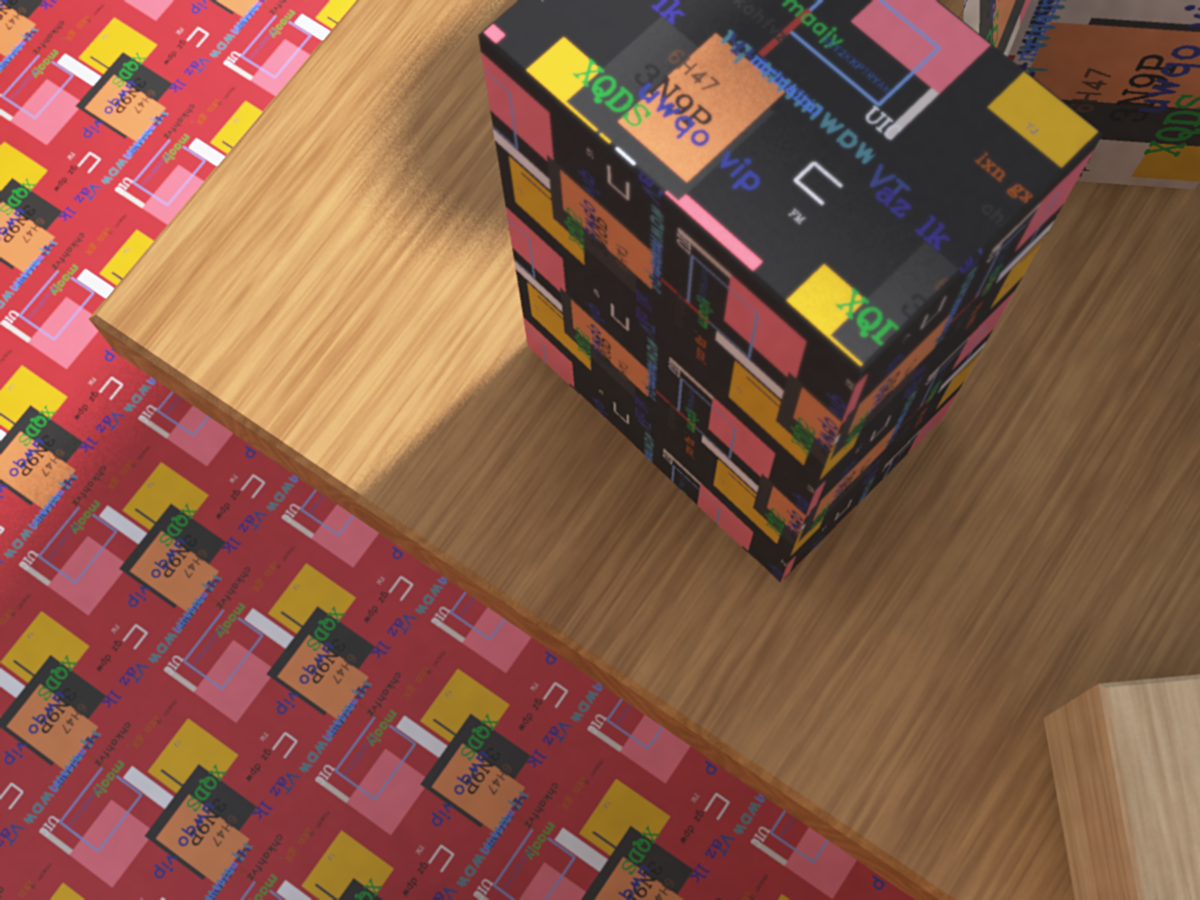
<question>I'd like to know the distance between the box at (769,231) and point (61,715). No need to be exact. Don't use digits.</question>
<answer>One thousand one hundred thirty-five millimetres.</answer>
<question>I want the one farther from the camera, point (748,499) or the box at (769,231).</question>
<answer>Point (748,499).</answer>
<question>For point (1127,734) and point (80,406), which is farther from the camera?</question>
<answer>Point (80,406).</answer>
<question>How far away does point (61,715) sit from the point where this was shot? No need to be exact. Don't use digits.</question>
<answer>One thousand two hundred ninety-seven millimetres.</answer>
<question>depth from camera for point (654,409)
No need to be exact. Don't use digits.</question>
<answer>Three hundred ninety-seven millimetres.</answer>
